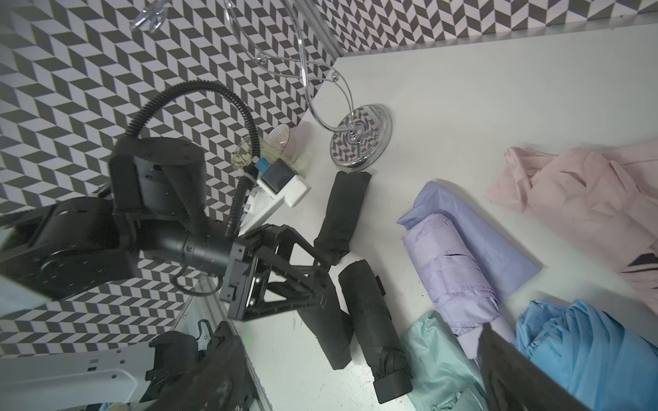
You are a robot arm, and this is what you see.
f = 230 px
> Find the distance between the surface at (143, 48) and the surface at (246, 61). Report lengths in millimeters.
207 millimetres.
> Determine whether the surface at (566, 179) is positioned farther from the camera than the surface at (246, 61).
Nope.
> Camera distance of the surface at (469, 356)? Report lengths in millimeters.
238 millimetres.
